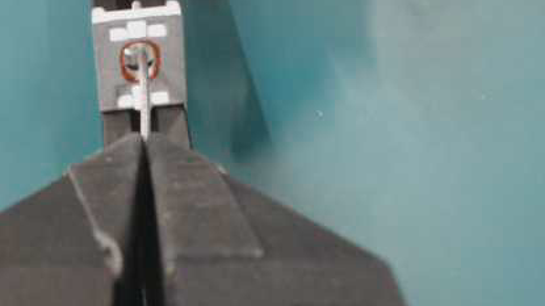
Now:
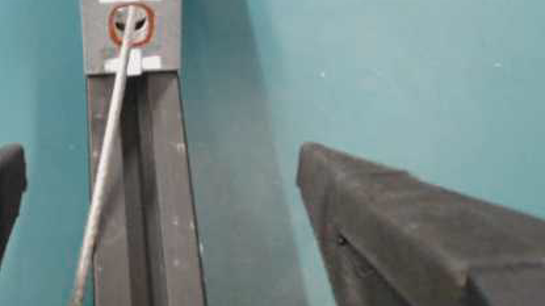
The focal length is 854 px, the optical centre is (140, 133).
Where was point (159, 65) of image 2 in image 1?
[167, 99]
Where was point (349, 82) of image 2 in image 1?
[345, 122]
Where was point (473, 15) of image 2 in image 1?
[456, 59]
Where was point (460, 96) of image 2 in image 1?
[448, 130]
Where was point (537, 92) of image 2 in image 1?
[521, 124]
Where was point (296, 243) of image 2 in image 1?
hidden
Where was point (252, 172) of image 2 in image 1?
hidden
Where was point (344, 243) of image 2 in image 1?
on the gripper
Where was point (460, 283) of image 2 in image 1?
on the gripper
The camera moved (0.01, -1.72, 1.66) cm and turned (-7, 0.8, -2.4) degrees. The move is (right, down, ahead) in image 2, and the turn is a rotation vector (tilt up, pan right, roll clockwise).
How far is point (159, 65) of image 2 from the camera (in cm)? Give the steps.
Match in image 1: (167, 99)
Lens distortion: small
Corrected for the turn = (167, 99) rotated by (7, -0.8, 2.4) degrees = (159, -6)
Disparity in y = -6 − 65 = -71 px
Pixels from centre = -6 − 133 = -139 px
Depth = (focal length × move down − pixels from centre × move ahead) ÷ disparity = (854 × (-1.72) − (-139) × 1.66) ÷ (-71) = (-1468.88 − (-230.74)) ÷ (-71) = -1238.14 ÷ (-71) = 17.4 cm
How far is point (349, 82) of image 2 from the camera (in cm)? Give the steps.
Match in image 1: (345, 122)
Lens distortion: small
Corrected for the turn = (345, 122) rotated by (7, -0.8, 2.4) degrees = (337, 26)
Disparity in y = 26 − 82 = -56 px
Pixels from centre = 26 − 133 = -107 px
Depth = (focal length × move down − pixels from centre × move ahead) ÷ disparity = (854 × (-1.72) − (-107) × 1.66) ÷ (-56) = (-1468.88 − (-177.62)) ÷ (-56) = -1291.26 ÷ (-56) = 23.1 cm
